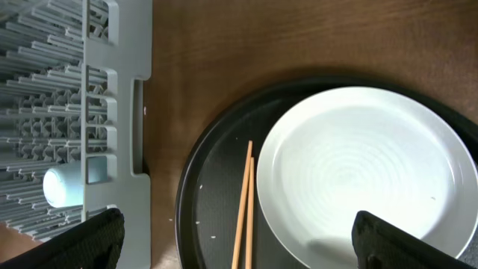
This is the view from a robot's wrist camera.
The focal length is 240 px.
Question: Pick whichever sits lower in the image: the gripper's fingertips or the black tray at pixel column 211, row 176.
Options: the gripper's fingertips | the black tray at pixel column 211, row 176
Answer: the gripper's fingertips

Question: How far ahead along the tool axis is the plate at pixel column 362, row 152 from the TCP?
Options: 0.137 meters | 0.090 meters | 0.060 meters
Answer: 0.137 meters

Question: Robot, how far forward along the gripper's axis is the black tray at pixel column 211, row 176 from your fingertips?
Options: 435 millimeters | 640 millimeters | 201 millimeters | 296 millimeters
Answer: 201 millimeters

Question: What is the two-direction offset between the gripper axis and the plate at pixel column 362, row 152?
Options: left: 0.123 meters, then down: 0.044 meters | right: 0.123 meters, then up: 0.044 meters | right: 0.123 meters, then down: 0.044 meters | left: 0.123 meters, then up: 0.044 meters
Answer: right: 0.123 meters, then down: 0.044 meters

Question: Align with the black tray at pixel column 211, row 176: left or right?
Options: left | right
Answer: left

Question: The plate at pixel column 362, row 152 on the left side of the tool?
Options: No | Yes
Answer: No

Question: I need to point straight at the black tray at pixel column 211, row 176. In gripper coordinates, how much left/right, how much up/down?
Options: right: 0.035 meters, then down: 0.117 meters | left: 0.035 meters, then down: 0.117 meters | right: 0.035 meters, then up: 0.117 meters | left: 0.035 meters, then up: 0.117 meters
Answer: left: 0.035 meters, then down: 0.117 meters

